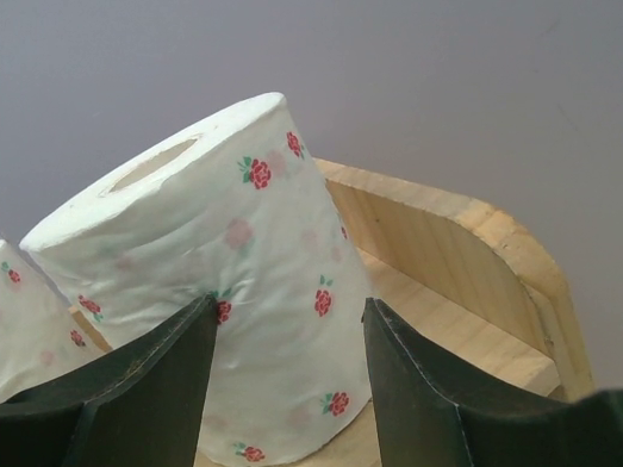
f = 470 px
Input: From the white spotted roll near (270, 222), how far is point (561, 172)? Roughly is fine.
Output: roughly 228 mm
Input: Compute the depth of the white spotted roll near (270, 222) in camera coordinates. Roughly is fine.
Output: roughly 151 mm
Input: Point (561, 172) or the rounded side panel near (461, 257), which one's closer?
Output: the rounded side panel near (461, 257)
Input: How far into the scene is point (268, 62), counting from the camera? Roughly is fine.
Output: roughly 314 mm
